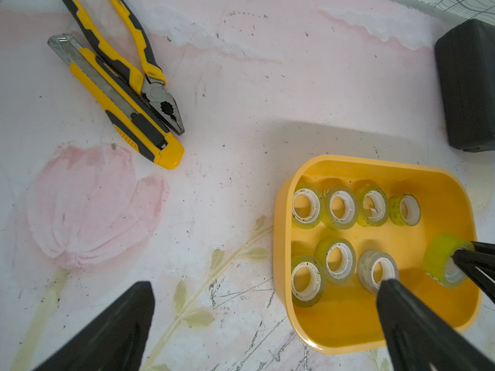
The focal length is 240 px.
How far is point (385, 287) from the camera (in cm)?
9.4
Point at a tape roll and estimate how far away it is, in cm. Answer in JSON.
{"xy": [373, 258], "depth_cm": 28.8}
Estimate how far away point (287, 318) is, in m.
0.26
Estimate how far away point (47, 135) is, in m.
0.22
